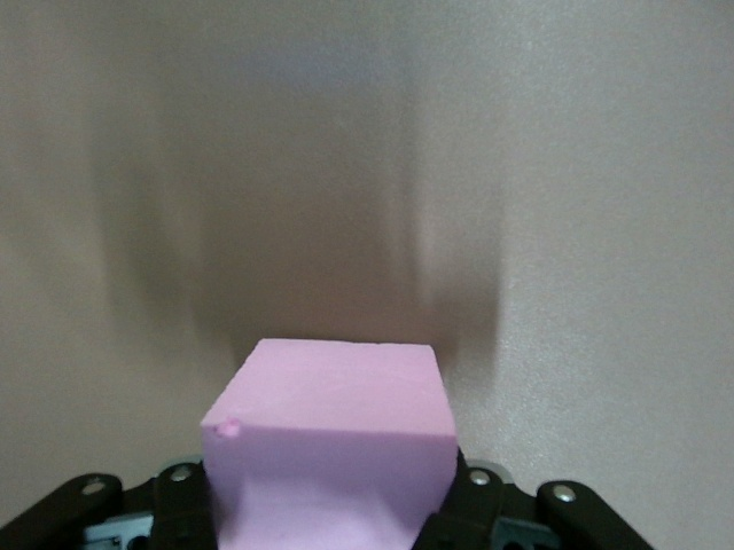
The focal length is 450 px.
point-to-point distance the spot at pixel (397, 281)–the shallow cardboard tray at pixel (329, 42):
Can't see any shallow cardboard tray.
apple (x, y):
Not in this picture.
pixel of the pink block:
(334, 452)
